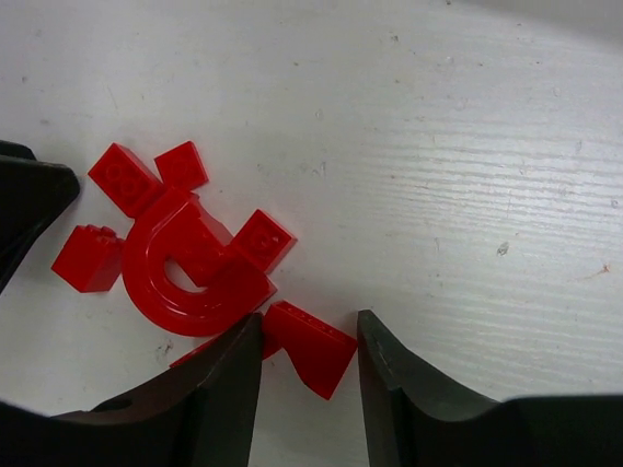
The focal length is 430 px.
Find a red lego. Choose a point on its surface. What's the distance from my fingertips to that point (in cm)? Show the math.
Where the fingertips would meet: pixel (310, 321), depth ≈ 14.9 cm
Red lego: pixel (88, 263), depth ≈ 15.4 cm
Forward = object depth - fingertip depth = 15.4 - 14.9 = 0.5 cm
Right of the fingertips ≈ -8.0 cm
Down from the fingertips ≈ -2.0 cm
Distance = √(forward² + right² + down²) = √(0.5² + (-8.0)² + (-2.0)²) = 8.3 cm
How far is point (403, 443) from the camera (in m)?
0.060
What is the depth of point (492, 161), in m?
0.146
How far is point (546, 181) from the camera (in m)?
0.143
